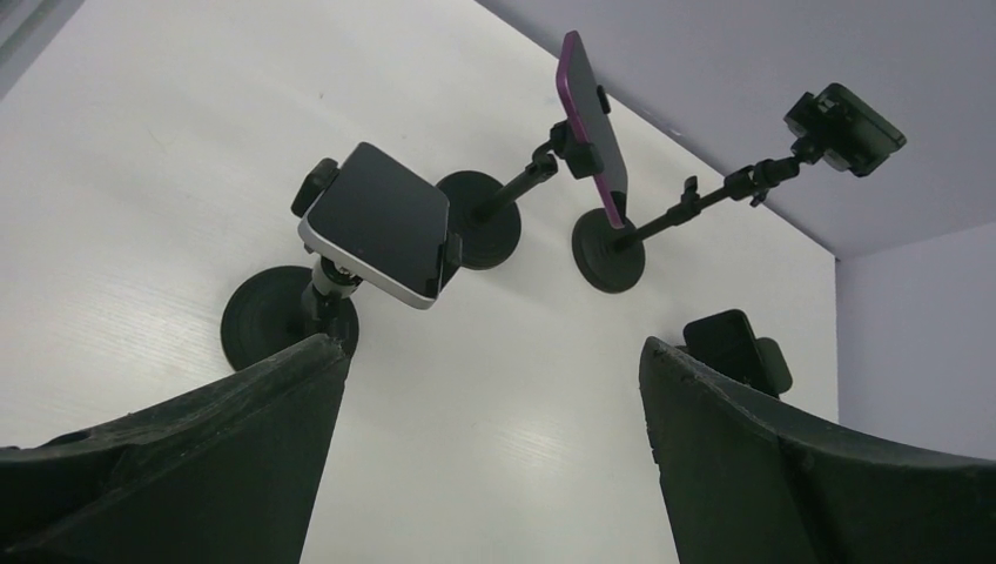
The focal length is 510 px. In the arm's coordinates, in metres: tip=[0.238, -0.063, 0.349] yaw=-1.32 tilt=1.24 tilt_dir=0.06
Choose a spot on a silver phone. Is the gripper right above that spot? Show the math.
Silver phone: pixel (376, 225)
Where the gripper would land: (303, 409)
Offset right in the image ≈ -0.009 m (measured in the arm's xy plane; from this camera angle, the point appears right of the landing spot)
Offset up in the image ≈ 0.080 m
Image right, in the arm's axes = (cos(yaw), sin(yaw)) = (cos(-1.32), sin(-1.32)) = (0.248, -0.969)
Image up, in the arm's axes = (-sin(yaw), cos(yaw)) = (0.969, 0.248)
Move = offset right · image right + offset up · image up = -0.009 · (0.248, -0.969) + 0.080 · (0.969, 0.248) = (0.075, 0.029) m
Goal = tip + move = (0.238, -0.063) + (0.075, 0.029) = (0.313, -0.034) m
Length of the move = √(0.075² + 0.029²) = 0.080 m
Lined up (within 0.02 m)? 0.080 ≥ 0.02, so no
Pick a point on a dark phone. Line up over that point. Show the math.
Dark phone: pixel (846, 128)
Where the gripper would land: (303, 409)
Offset right in the image ≈ 0.345 m
Offset up in the image ≈ 0.220 m
Image right, in the arm's axes = (cos(yaw), sin(yaw)) = (cos(-1.32), sin(-1.32)) = (0.248, -0.969)
Image up, in the arm's axes = (-sin(yaw), cos(yaw)) = (0.969, 0.248)
Move = offset right · image right + offset up · image up = 0.345 · (0.248, -0.969) + 0.220 · (0.969, 0.248) = (0.299, -0.280) m
Goal = tip + move = (0.238, -0.063) + (0.299, -0.280) = (0.537, -0.343) m
Length of the move = √(0.299² + (-0.280)²) = 0.410 m
Lined up before the move (within 0.02 m)? 0.410 ≥ 0.02, so no
